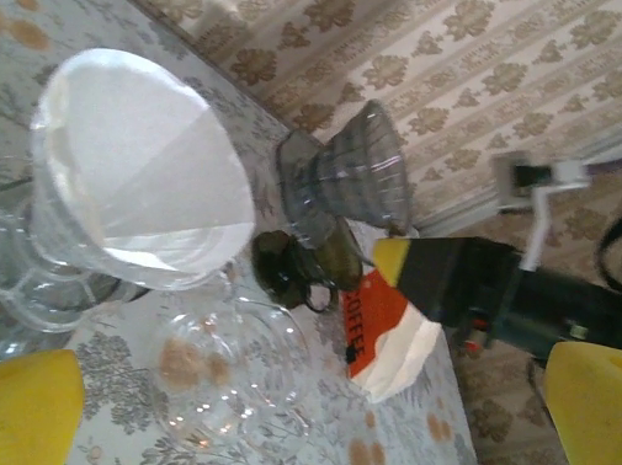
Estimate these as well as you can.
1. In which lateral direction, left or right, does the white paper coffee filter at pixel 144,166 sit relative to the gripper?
Left, that's it.
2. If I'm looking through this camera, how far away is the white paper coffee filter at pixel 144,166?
Looks like 252 millimetres.
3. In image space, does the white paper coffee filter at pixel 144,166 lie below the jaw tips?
No.
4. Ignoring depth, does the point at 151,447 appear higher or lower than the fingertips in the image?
The point at 151,447 is lower in the image.
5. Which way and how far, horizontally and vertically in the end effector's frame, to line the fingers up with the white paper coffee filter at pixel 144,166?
Go 86 millimetres to the left and 26 millimetres down.
